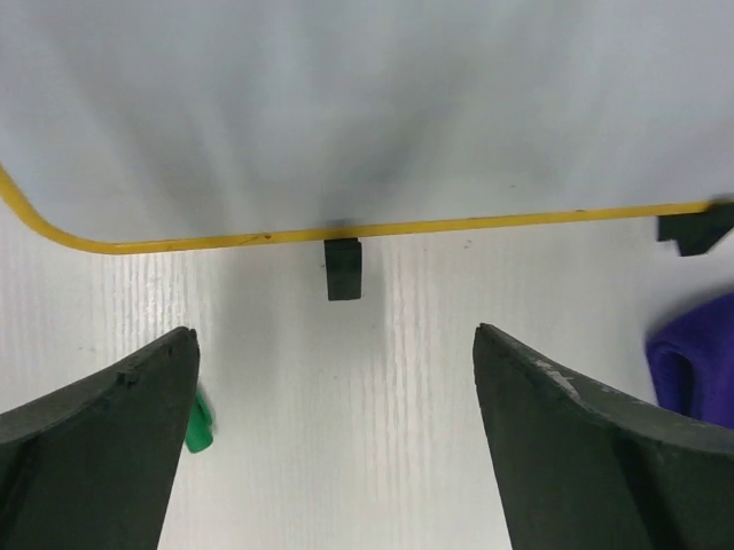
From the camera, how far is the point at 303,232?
18.3 cm

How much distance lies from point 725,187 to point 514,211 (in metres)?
0.084

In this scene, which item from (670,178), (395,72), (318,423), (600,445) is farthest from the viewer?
(318,423)

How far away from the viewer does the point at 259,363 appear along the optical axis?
208mm

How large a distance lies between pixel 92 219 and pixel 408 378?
140 millimetres

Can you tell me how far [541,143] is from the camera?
0.521 feet

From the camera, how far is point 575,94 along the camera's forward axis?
0.143 meters

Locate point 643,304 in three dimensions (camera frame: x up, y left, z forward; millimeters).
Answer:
(-14, -128, 236)

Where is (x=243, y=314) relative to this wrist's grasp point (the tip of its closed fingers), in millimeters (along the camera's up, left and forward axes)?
(3, 42, 56)

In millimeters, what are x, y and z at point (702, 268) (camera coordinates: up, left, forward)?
(3, -157, 239)

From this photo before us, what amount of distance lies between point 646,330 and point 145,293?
0.225 m

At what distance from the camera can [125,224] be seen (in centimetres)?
15.7

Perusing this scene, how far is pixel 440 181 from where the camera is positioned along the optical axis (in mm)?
168

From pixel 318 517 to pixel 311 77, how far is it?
18.4cm

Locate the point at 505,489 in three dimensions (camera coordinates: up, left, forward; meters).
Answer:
(-0.053, -0.034, 0.124)

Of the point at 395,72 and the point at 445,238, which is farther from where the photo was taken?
the point at 445,238

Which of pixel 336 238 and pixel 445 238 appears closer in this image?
pixel 336 238

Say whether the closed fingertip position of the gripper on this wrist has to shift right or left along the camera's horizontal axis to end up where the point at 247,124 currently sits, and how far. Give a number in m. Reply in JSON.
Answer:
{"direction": "left", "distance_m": 0.022}

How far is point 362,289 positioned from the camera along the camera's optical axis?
0.212 metres

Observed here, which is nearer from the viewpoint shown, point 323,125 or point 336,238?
point 323,125

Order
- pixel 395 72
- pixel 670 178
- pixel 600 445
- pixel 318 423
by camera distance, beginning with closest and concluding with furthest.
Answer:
pixel 600 445 → pixel 395 72 → pixel 670 178 → pixel 318 423

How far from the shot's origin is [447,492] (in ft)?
0.747

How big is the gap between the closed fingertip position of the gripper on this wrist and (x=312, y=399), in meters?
0.074

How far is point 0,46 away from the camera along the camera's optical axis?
101 millimetres

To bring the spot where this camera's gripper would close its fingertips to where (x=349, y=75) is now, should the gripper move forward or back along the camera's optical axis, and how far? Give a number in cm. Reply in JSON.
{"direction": "back", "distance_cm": 2.5}

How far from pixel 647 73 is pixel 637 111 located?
15 mm

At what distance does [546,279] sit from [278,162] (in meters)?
0.138
